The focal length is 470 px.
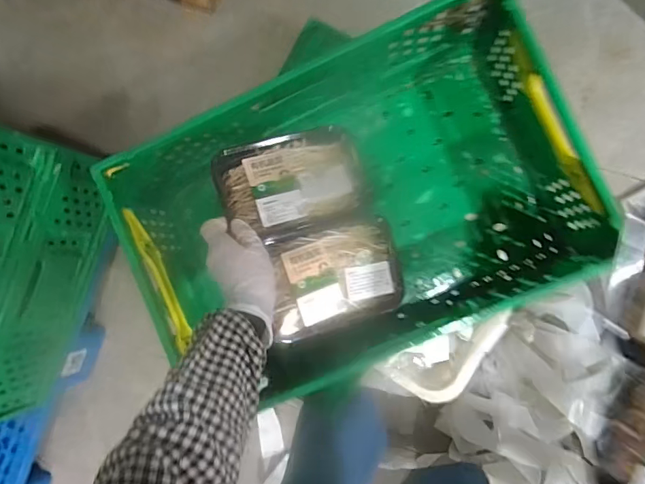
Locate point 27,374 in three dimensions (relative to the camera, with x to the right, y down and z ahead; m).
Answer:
(-0.667, 0.300, 1.078)

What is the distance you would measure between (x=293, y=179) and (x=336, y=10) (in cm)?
85.9

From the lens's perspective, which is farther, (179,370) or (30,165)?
(30,165)

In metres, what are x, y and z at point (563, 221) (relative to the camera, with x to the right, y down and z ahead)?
(0.389, -0.033, 0.737)

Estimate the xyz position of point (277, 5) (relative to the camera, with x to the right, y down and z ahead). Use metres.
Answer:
(-0.117, -0.631, 1.253)

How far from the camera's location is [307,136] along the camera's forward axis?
60.2 cm

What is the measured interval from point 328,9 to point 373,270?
93.8cm

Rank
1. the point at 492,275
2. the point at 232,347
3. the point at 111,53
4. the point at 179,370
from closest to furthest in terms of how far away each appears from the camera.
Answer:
1. the point at 179,370
2. the point at 232,347
3. the point at 492,275
4. the point at 111,53

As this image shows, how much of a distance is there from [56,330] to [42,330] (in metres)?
0.041

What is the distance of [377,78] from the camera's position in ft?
2.561

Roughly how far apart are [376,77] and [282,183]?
12.67 inches

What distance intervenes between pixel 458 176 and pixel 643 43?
0.765 meters

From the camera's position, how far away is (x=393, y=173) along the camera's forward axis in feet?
2.629

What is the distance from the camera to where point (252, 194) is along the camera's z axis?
55.7 centimetres

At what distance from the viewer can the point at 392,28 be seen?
636mm

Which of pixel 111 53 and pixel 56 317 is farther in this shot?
pixel 111 53

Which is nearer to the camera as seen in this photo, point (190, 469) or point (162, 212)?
point (190, 469)

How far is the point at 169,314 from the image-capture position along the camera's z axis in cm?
68.2

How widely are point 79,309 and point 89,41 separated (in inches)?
29.73

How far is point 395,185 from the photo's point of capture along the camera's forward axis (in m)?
0.800

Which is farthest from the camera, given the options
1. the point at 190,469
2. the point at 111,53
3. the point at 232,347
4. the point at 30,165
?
the point at 111,53

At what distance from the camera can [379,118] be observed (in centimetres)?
80.0

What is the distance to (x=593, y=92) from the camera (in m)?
1.157
